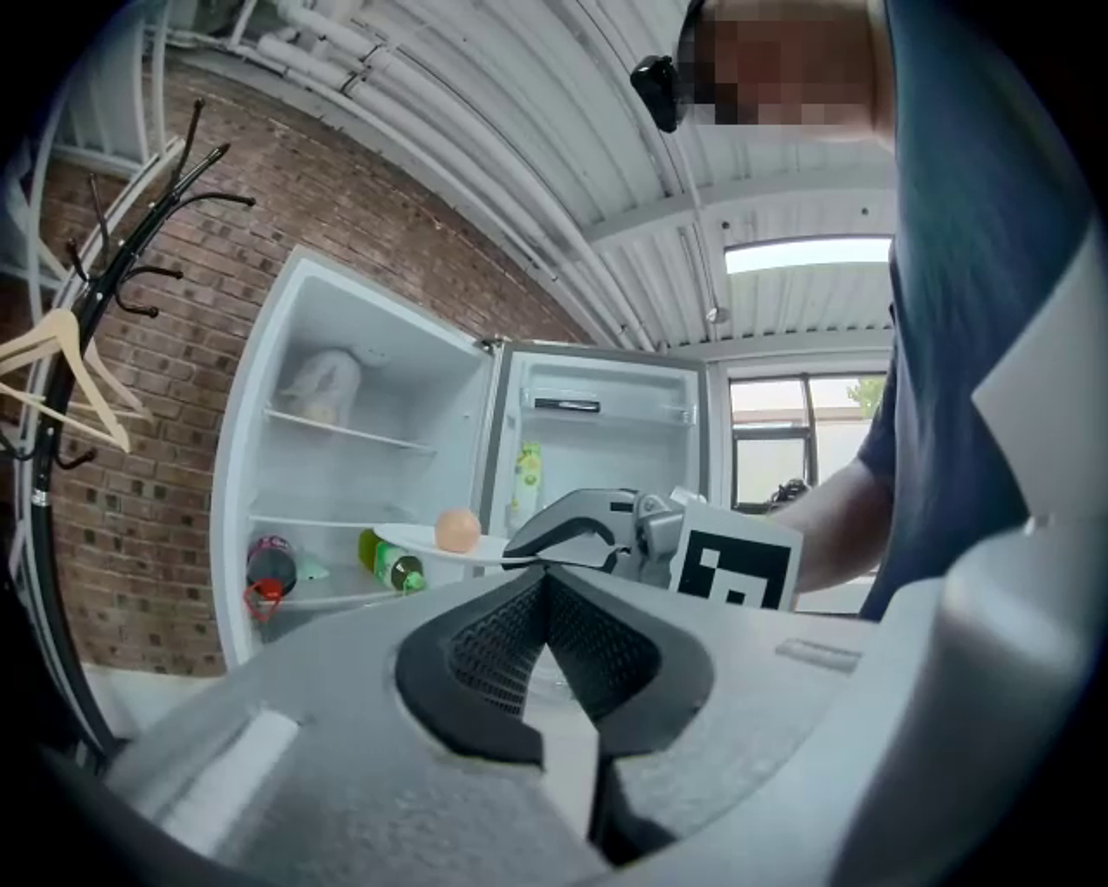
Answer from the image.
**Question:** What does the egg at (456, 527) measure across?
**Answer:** I'd estimate 38 millimeters.

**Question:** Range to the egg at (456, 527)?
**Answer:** 205 millimeters, roughly.

